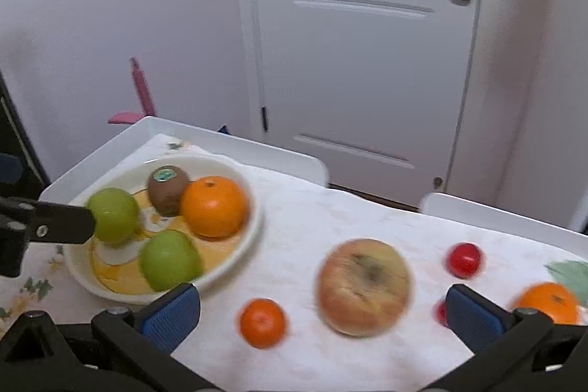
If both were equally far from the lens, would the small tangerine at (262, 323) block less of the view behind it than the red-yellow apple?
yes
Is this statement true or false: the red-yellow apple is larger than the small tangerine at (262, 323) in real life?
true
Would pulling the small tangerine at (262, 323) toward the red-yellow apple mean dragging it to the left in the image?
no
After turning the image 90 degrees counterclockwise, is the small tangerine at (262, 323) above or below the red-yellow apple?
below
